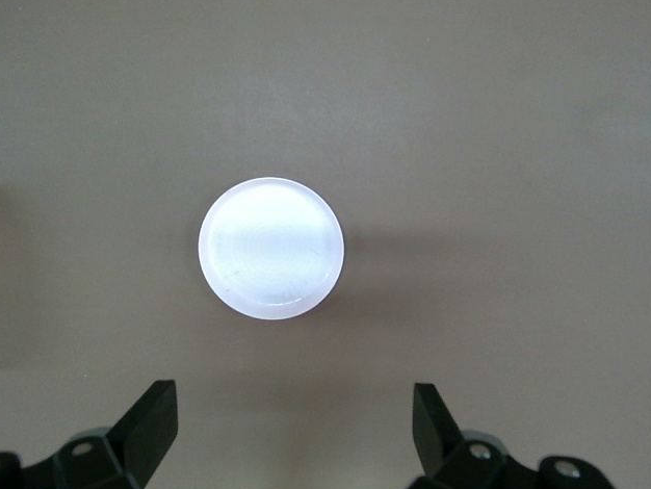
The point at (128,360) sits 55.1 cm from the camera.
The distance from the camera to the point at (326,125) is 50.3 cm.
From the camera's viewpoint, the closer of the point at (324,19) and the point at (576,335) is the point at (324,19).
